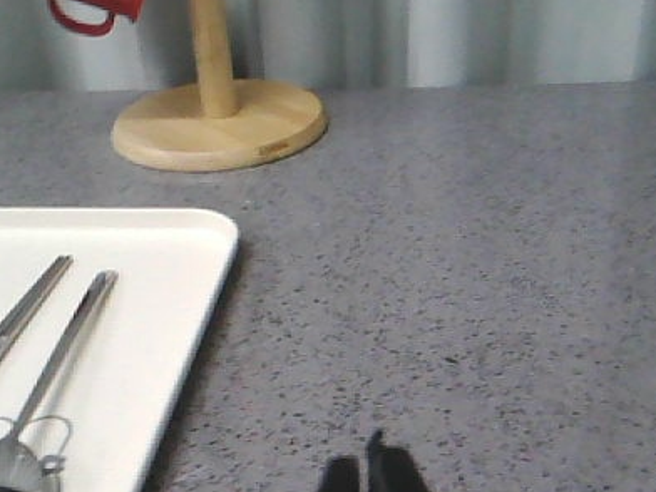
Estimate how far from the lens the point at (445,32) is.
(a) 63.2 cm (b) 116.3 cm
a
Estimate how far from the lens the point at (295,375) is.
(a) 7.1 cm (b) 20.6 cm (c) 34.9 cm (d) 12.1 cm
c
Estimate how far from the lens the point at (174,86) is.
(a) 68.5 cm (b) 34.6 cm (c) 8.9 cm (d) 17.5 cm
a
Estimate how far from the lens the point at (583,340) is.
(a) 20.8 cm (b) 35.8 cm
b
